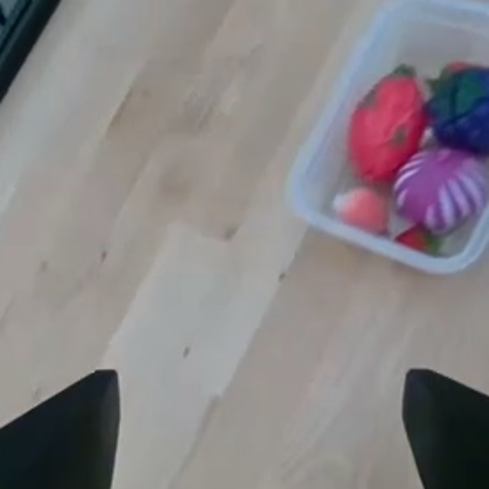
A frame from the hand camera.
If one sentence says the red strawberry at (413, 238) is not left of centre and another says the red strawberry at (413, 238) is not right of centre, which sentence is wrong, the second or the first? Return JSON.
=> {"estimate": "the second"}
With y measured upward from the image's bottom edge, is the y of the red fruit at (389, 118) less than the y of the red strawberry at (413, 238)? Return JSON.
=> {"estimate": "no"}
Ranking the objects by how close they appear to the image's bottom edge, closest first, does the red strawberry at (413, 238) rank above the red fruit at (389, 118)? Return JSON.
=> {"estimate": "yes"}
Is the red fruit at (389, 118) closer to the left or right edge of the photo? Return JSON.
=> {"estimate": "right"}
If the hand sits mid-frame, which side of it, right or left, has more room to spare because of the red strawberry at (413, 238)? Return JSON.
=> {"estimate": "left"}
